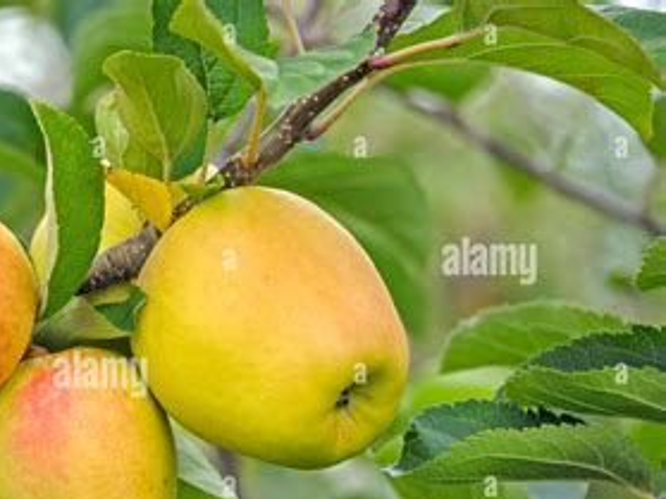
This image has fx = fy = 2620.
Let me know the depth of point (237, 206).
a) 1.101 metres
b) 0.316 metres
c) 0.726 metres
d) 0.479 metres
c
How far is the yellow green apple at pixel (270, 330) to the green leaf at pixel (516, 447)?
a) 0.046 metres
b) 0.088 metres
b
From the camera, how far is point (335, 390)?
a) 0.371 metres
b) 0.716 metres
b
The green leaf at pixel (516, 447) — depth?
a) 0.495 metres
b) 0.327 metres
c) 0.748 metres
c
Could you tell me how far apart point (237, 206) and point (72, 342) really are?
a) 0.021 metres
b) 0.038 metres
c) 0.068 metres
c
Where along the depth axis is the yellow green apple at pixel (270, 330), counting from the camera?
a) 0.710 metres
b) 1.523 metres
a
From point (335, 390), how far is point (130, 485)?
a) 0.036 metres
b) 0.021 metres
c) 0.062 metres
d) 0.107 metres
c
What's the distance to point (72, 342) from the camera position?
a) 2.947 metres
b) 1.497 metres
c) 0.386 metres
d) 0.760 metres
d
